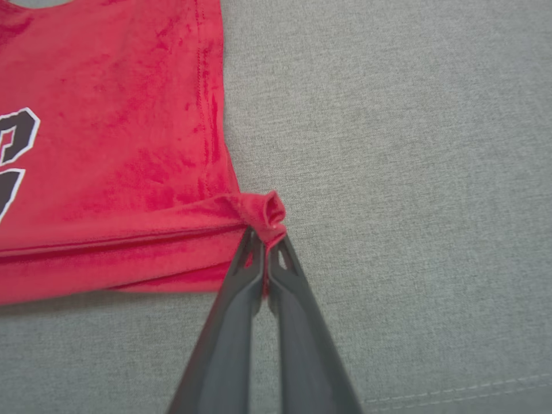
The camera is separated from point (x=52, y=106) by 187 mm.
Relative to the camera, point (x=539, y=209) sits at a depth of 160 mm.
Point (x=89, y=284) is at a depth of 148 mm.
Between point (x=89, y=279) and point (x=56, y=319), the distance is 34 mm.
